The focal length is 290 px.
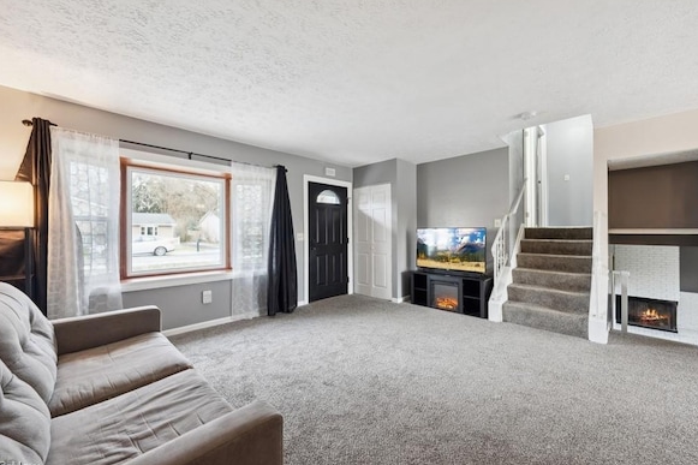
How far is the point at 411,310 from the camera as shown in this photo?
14.1 ft

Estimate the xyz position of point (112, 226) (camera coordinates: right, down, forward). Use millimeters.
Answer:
(-2323, -64, 2964)

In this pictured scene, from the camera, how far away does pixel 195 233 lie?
381 cm

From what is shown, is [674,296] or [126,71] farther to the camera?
[674,296]

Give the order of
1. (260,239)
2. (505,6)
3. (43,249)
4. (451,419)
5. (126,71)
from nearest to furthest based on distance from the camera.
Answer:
(505,6) → (451,419) → (126,71) → (43,249) → (260,239)

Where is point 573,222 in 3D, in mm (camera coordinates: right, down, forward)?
(4036, -177, 5121)

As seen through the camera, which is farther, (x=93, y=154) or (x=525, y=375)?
(x=93, y=154)

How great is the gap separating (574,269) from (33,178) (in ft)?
19.0

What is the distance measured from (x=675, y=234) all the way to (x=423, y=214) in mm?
3295

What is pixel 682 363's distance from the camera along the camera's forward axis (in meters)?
2.45

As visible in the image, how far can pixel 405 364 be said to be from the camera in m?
2.56

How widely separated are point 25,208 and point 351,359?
2764 mm

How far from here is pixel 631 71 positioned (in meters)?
2.12

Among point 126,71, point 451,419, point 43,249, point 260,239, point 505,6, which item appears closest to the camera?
point 505,6

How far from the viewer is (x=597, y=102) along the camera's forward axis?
2662mm

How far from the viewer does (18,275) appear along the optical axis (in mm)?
2407

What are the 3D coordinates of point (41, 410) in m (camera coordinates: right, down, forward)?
(-1.13, 0.66, 1.14)

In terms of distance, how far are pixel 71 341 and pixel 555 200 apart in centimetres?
666

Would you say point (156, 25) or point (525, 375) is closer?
point (156, 25)

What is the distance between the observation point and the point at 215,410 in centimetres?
129

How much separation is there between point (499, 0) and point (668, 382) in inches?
116

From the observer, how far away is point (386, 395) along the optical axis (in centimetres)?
209

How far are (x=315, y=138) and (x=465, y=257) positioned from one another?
2687mm
